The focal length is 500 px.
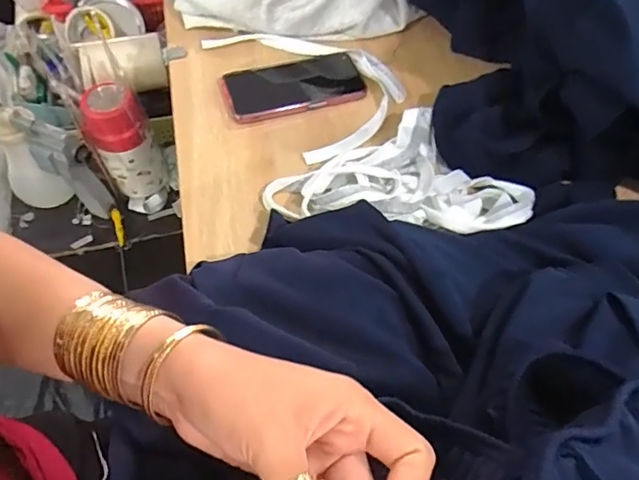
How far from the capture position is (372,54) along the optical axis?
2.126 ft

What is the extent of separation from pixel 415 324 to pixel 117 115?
24.15 inches

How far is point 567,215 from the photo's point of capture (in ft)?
1.54

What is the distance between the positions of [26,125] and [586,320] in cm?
82.1

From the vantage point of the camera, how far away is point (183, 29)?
0.66 metres

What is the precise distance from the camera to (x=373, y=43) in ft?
2.15

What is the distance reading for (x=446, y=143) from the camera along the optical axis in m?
0.56

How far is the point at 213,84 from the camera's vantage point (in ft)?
1.98

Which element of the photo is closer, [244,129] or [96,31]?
[244,129]

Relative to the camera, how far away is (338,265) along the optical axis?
396mm

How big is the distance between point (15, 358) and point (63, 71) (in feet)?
2.14

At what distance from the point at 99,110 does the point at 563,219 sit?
67.0cm

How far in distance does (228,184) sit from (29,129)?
446 millimetres

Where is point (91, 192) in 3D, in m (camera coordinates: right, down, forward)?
(-0.399, -0.082, 0.882)

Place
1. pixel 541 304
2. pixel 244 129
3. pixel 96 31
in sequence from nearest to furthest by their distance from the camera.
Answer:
pixel 541 304, pixel 244 129, pixel 96 31

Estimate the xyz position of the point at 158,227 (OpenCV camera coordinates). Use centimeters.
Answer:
(-29.3, -2.1, 91.7)

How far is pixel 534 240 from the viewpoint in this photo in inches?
18.35

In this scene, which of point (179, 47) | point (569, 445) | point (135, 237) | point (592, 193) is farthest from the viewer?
point (135, 237)

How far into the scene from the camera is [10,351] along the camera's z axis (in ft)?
0.94

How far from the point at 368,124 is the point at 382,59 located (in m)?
0.12

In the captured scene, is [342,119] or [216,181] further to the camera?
[342,119]

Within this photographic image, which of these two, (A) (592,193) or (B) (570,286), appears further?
(A) (592,193)

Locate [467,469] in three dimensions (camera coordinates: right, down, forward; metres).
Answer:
(0.083, 0.130, 0.280)
